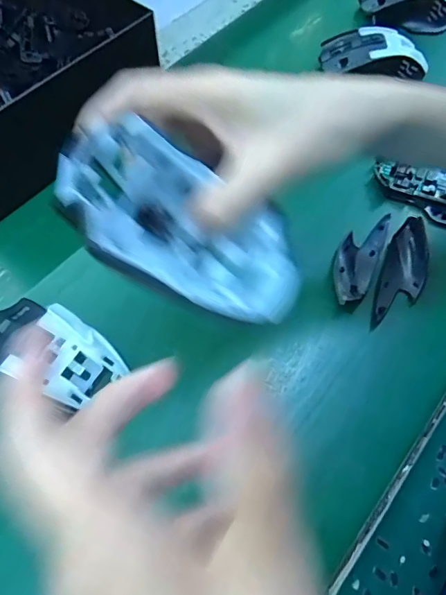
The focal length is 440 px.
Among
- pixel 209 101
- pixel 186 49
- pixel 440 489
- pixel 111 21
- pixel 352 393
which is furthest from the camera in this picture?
pixel 186 49

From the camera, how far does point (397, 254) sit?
0.370m

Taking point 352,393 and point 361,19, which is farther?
point 361,19

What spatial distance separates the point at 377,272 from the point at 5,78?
406 millimetres

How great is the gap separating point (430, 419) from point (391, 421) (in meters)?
0.029

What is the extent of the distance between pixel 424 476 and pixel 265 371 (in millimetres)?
128

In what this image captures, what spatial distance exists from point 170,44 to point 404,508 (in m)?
0.508

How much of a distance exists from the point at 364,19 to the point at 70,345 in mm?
504

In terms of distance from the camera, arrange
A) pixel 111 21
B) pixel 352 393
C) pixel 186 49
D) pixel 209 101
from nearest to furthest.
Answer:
1. pixel 209 101
2. pixel 352 393
3. pixel 111 21
4. pixel 186 49

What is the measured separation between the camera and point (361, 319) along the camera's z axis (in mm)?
353

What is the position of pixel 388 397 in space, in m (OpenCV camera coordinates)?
(0.126, 0.076, 0.332)

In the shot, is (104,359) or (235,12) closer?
(104,359)

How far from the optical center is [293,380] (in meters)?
0.327

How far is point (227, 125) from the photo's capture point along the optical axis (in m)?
0.201

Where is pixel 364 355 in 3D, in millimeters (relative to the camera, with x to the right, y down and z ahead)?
(110, 45, 340)

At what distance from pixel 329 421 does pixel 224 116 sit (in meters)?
0.225

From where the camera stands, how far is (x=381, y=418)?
32.7 centimetres

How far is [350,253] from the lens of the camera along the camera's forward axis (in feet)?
1.207

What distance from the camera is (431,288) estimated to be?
373 mm

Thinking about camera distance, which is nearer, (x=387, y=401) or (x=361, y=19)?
(x=387, y=401)

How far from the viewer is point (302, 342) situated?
0.339 m

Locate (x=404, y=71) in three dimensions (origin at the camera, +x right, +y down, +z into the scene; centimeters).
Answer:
(18.8, -23.4, 45.5)

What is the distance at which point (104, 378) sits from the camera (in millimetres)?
314
